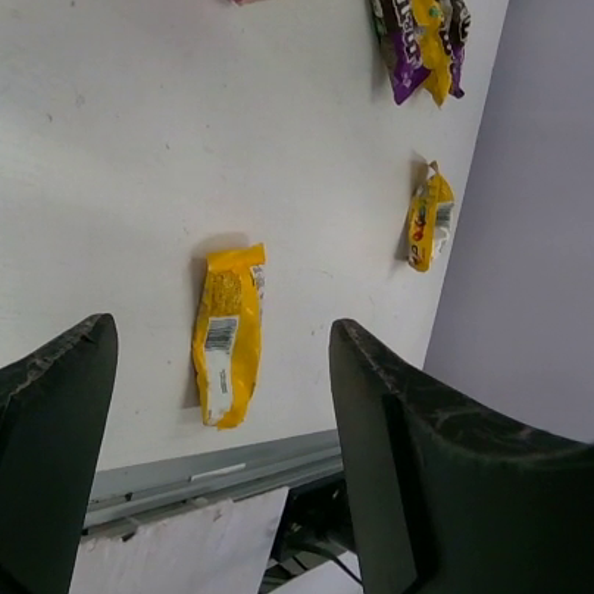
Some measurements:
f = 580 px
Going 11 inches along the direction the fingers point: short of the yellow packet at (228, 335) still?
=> No
